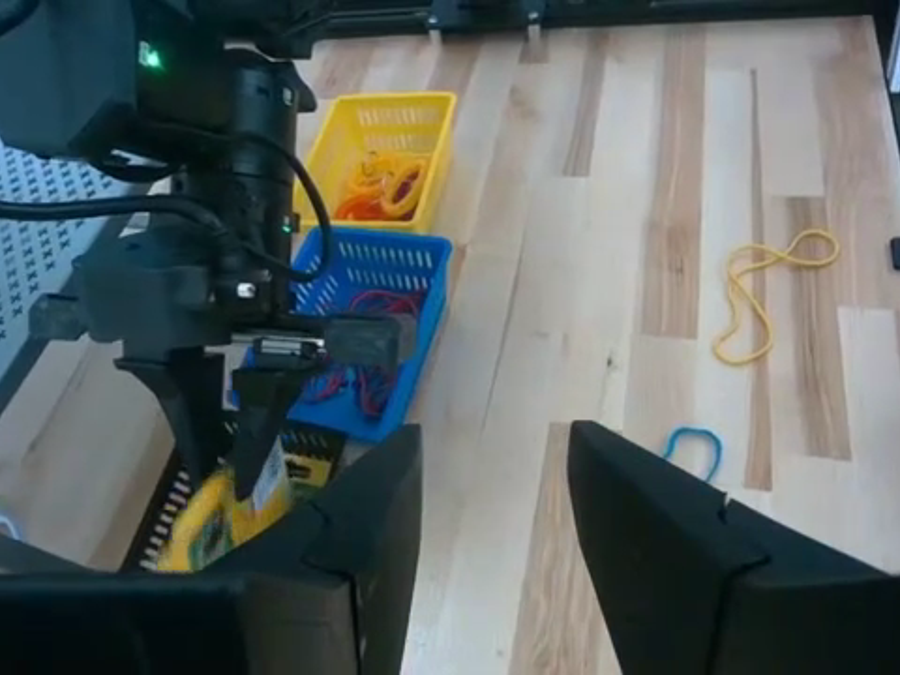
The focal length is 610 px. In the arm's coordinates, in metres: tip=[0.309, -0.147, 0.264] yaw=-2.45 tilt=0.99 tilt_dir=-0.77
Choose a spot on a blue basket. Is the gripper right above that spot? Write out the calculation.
Blue basket: pixel (387, 261)
Where the gripper would land: (552, 673)
Error right in the picture ≈ -0.093 m
Error up in the picture ≈ 0.270 m
Picture right, in the arm's axes = (cos(yaw), sin(yaw)) = (cos(-2.45), sin(-2.45)) = (-0.770, -0.638)
Picture up, in the arm's axes = (-sin(yaw), cos(yaw)) = (0.638, -0.770)
Move = error right × picture right + error up × picture up = -0.093 × (-0.770, -0.638) + 0.270 × (0.638, -0.770) = (0.244, -0.149) m
New position = tip + move = (0.309, -0.147) + (0.244, -0.149) = (0.553, -0.296) m
Distance to move = √(0.244² + (-0.149)²) = 0.286 m
Lined up (within 0.02 m)? 0.286 ≥ 0.02, so no
